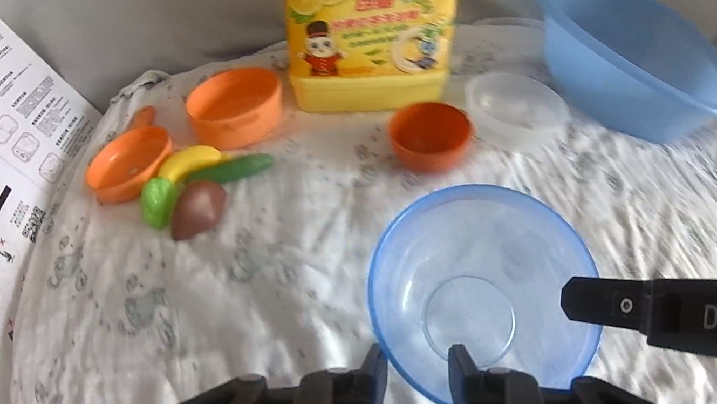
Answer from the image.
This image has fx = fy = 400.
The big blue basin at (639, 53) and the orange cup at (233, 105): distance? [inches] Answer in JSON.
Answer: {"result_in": 20.7}
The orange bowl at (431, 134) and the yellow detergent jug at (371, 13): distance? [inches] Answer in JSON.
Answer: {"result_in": 4.5}
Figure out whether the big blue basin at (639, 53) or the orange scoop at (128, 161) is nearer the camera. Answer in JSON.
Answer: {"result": "orange scoop"}
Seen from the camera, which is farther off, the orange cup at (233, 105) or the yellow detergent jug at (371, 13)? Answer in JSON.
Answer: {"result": "orange cup"}
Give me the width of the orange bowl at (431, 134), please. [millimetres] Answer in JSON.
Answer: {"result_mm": 65}
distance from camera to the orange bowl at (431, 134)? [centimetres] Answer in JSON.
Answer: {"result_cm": 32.2}
